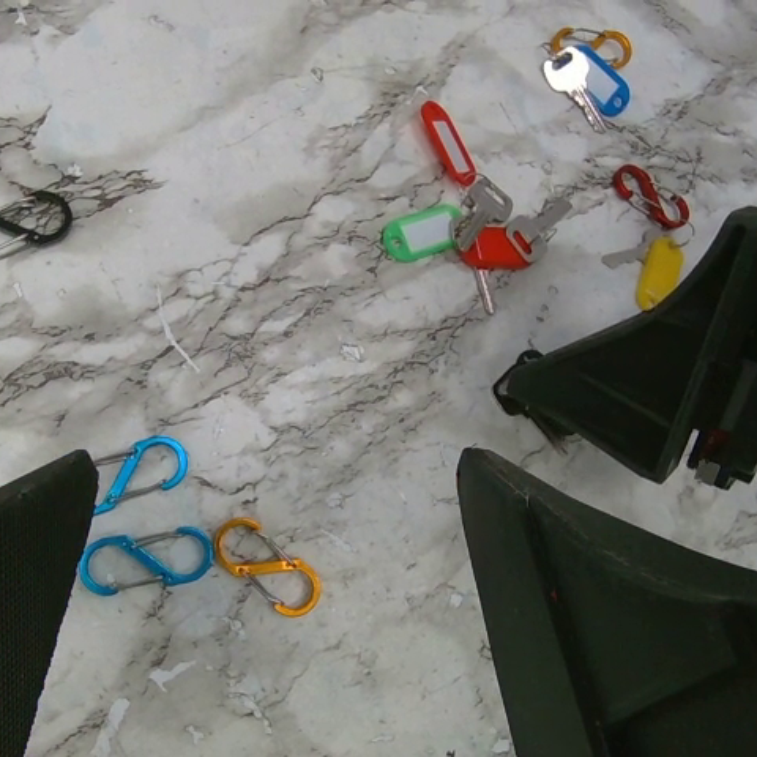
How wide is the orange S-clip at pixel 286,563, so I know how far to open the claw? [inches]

About 0.7 inches

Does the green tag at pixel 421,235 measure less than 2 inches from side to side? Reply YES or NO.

YES

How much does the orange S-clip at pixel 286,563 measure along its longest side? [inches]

About 2.0 inches

